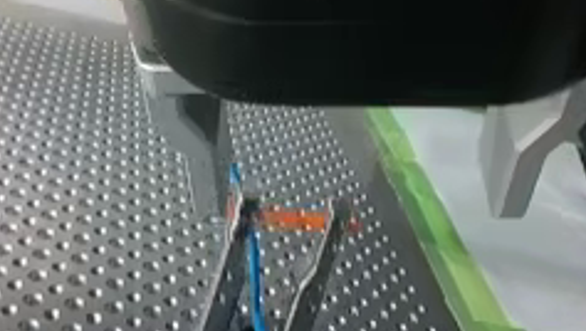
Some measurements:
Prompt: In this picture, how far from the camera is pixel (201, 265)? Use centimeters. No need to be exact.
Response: Approximately 45 centimeters.

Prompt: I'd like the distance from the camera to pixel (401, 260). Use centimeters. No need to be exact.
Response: Approximately 52 centimeters.

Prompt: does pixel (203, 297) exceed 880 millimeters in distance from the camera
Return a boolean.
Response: False

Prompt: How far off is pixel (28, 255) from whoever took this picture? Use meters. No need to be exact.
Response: Approximately 0.41 meters.

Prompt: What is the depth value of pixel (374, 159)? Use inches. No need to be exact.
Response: Approximately 26 inches.

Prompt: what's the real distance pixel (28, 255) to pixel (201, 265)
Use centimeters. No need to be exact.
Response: Approximately 10 centimeters.

